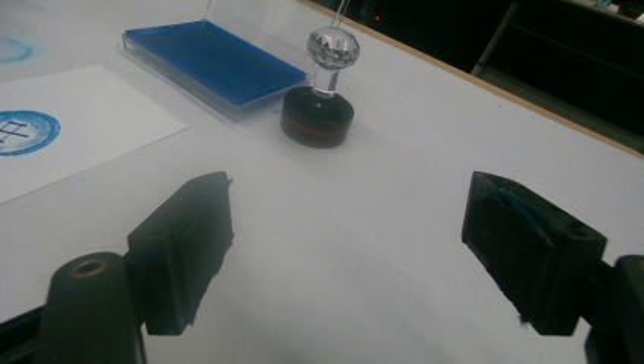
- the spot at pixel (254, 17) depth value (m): 0.41
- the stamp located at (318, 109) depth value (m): 0.23
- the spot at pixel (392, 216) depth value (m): 0.20
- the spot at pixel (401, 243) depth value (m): 0.19
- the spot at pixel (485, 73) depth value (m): 1.56
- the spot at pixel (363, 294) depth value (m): 0.16
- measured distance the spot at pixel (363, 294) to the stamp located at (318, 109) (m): 0.13
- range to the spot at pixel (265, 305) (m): 0.14
